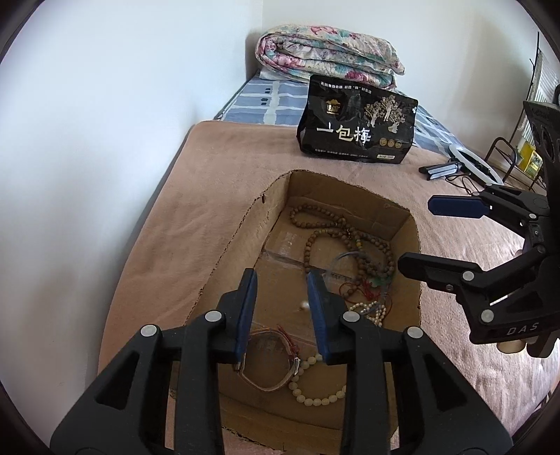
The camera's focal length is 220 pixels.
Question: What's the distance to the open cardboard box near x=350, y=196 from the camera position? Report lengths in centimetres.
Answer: approximately 24.9 cm

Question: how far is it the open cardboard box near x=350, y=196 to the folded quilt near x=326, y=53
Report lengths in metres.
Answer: approximately 0.903 m

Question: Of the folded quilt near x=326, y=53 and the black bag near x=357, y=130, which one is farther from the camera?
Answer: the folded quilt

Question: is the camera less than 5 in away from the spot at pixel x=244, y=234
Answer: no

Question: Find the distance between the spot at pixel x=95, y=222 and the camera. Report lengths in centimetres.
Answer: approximately 18.1 cm

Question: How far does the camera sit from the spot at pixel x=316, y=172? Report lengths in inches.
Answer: approximately 14.1 in

